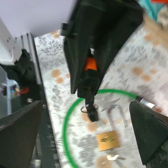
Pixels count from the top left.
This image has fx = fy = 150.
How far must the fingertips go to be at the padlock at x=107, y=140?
Something like 29.7 centimeters.

